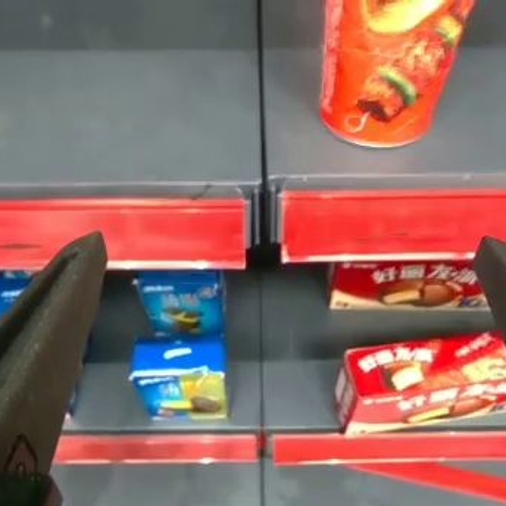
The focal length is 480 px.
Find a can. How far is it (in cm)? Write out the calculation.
Location: (390, 37)
Opposite edges: (324, 73), (446, 73)
Apparent size = 446 - 324 = 122 px
Actual size ≈ 6.3 cm
Distance from the camera = focal length * actual size / apparent size = 480 * 6.3 / 122 = 24.8 cm
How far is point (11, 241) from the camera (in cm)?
26.8
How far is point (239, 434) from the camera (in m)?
0.613
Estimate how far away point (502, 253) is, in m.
0.113
